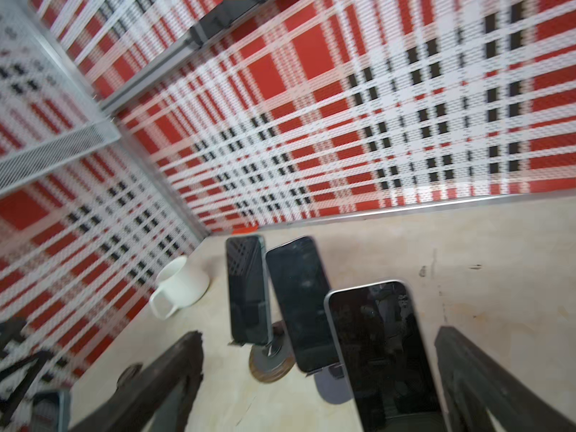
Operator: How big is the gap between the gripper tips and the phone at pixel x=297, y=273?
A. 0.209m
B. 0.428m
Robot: A
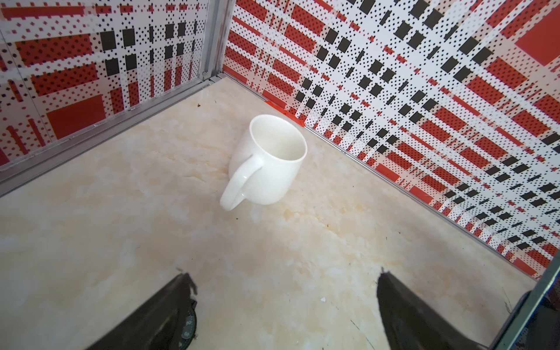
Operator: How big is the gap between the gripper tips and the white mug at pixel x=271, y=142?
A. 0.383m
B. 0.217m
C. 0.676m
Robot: B
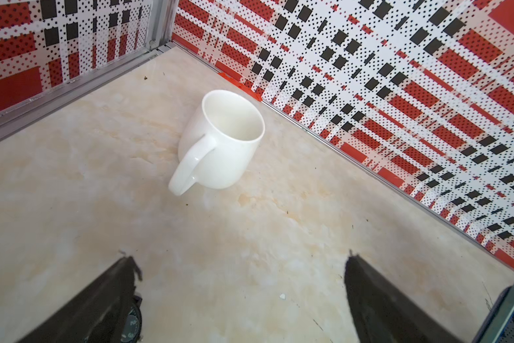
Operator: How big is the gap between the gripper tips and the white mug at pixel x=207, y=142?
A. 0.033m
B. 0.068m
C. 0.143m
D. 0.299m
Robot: C
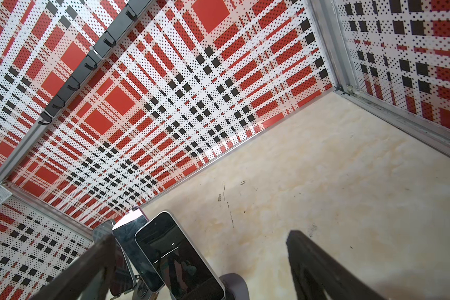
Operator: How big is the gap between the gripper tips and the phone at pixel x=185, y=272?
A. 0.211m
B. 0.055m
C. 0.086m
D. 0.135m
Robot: A
